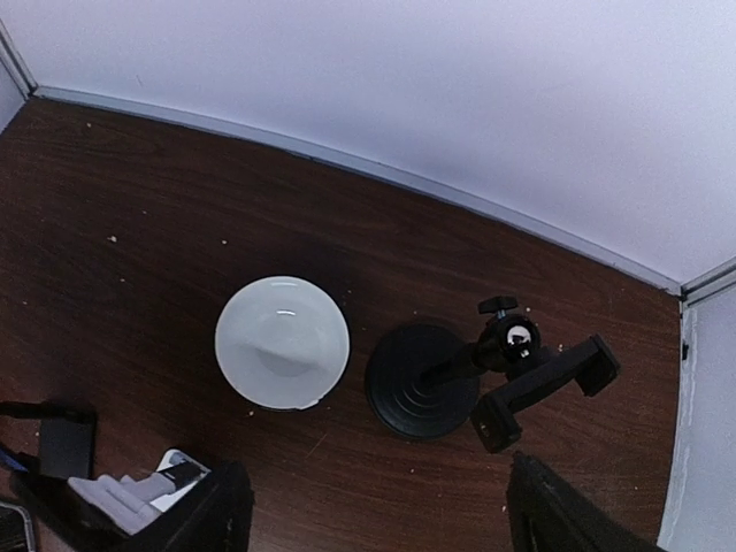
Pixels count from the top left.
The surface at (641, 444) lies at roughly 0.375 m from the camera.
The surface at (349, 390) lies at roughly 0.358 m from the camera.
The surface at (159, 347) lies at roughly 0.342 m from the camera.
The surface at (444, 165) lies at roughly 0.443 m from the camera.
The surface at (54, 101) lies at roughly 0.438 m from the camera.
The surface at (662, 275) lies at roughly 0.478 m from the camera.
